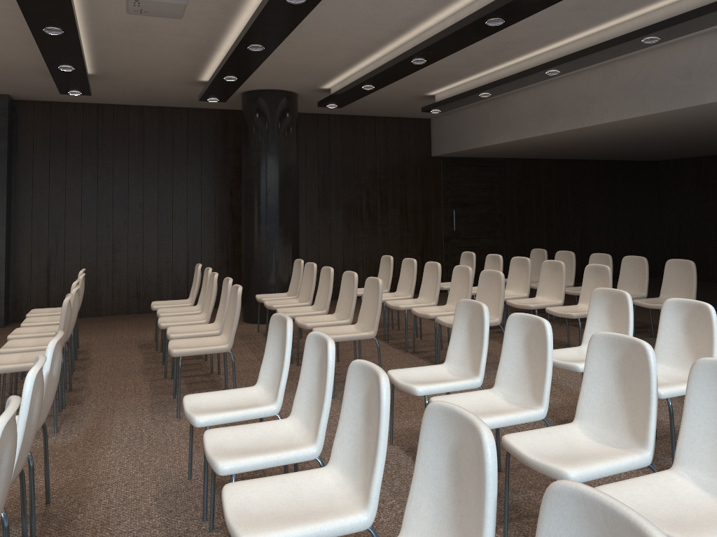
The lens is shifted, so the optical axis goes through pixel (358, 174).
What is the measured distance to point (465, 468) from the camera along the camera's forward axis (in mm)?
1694

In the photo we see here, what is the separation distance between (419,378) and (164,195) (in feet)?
22.0

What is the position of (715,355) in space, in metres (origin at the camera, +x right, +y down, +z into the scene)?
(2.03, 1.03, 3.49)

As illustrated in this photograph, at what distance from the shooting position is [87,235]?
29.5 ft

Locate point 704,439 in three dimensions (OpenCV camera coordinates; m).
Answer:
(1.28, 0.98, 2.27)

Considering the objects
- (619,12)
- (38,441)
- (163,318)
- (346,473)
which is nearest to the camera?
(346,473)

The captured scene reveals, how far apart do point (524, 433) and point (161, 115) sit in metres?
8.03

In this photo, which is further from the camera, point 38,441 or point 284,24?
point 284,24

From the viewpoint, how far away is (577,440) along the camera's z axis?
2.66m

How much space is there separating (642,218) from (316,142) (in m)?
7.29

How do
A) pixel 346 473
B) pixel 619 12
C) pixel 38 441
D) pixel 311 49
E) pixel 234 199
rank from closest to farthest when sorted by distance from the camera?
pixel 346 473
pixel 38 441
pixel 619 12
pixel 311 49
pixel 234 199

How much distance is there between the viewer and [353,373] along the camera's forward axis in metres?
2.36

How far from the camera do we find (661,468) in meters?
3.44

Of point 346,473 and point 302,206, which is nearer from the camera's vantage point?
point 346,473

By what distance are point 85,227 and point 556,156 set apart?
8.22 meters

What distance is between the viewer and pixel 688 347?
3.70 m

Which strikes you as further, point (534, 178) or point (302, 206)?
point (534, 178)

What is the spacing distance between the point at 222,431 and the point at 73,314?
2.63m

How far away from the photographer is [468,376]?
3.67 metres

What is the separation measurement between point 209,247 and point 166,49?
163 inches

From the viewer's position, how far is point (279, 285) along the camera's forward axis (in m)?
8.20

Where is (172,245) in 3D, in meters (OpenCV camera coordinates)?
(-2.86, 1.10, 9.44)

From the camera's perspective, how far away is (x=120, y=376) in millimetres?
5600
